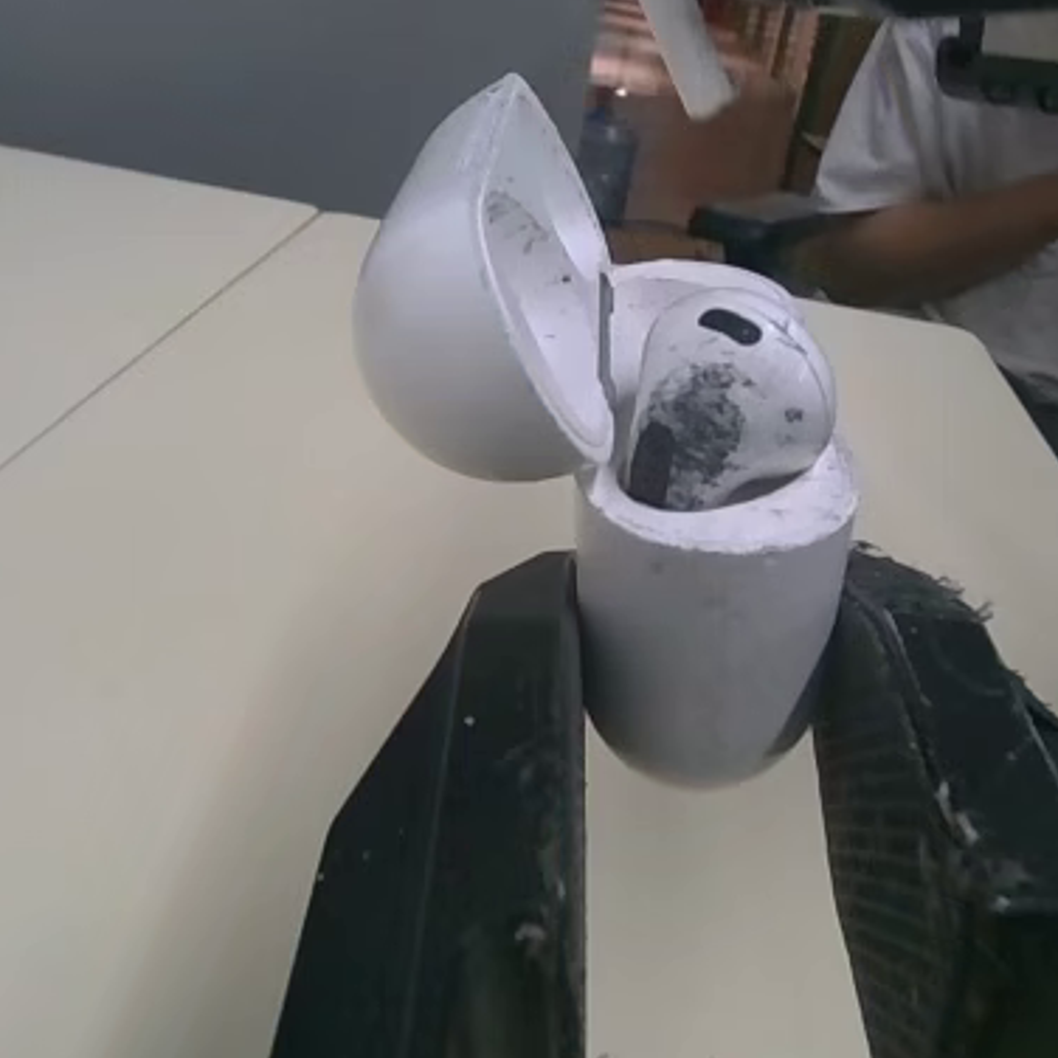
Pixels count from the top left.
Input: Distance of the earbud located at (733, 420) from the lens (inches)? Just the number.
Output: 2.9
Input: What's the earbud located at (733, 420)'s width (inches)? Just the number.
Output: 0.5
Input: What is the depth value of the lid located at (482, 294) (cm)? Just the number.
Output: 6.8
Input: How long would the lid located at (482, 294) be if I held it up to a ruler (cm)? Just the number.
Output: 2.9
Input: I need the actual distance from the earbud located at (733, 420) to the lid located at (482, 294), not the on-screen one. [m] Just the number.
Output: 0.019
